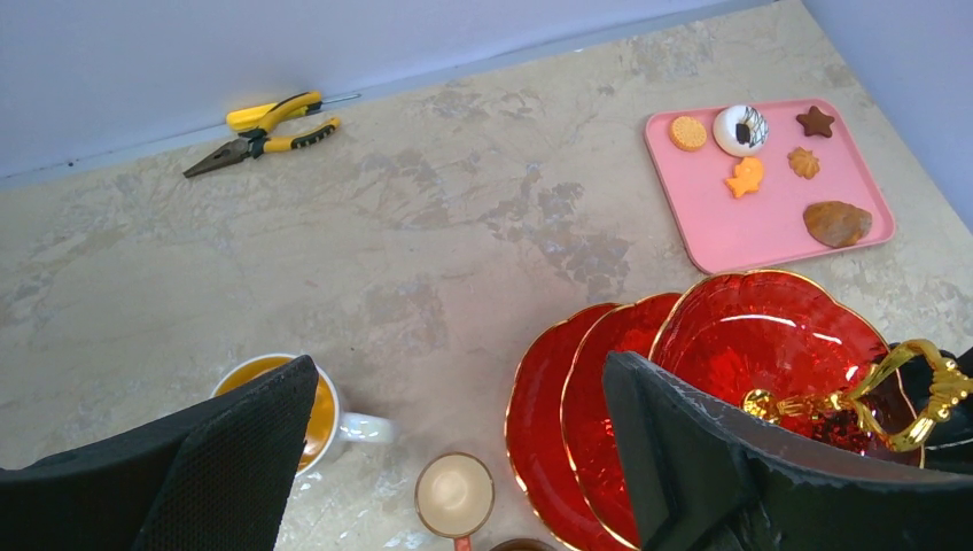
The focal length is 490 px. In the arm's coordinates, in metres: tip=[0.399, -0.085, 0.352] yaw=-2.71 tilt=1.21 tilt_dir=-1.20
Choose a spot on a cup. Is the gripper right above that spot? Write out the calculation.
Cup: pixel (339, 427)
Where the gripper would land: (421, 438)
Gap right in the picture ≈ -0.061 m
Gap up in the picture ≈ -0.002 m
Picture right, in the arm's axes = (cos(yaw), sin(yaw)) = (cos(-2.71), sin(-2.71)) = (-0.908, -0.418)
Picture up, in the arm's axes = (-sin(yaw), cos(yaw)) = (0.418, -0.908)
Move = gap right × picture right + gap up × picture up = -0.061 × (-0.908, -0.418) + (-0.002) × (0.418, -0.908) = (0.055, 0.027) m
Goal = tip + move = (0.399, -0.085) + (0.055, 0.027) = (0.454, -0.058) m
Distance to move = √(0.055² + 0.027²) = 0.061 m
Lined up (within 0.02 m)? 0.061 ≥ 0.02, so no
